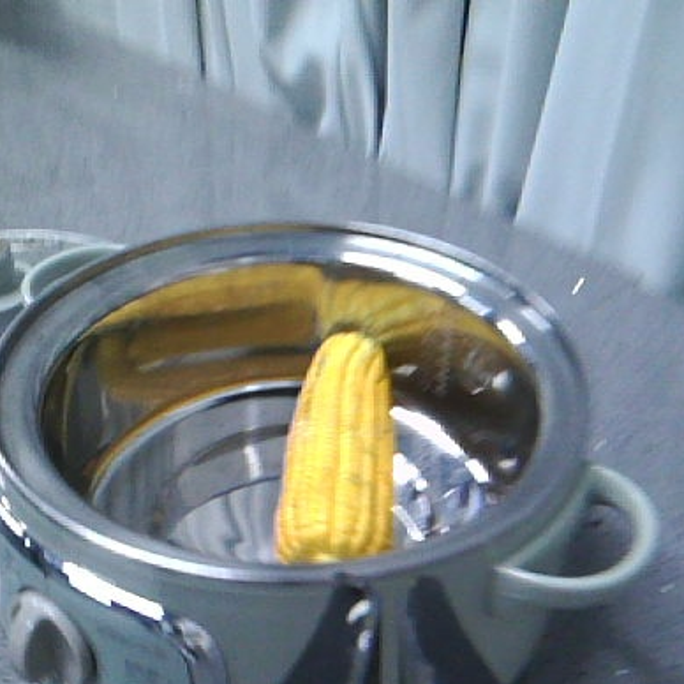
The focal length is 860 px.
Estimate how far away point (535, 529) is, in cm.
29.2
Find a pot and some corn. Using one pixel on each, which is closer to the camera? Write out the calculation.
Pot: at (145, 379), depth ~ 42.4 cm
Corn: at (337, 480), depth ~ 34.9 cm
Depths: 34.9 < 42.4
Closer: corn
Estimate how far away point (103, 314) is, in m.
0.392
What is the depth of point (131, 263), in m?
0.408
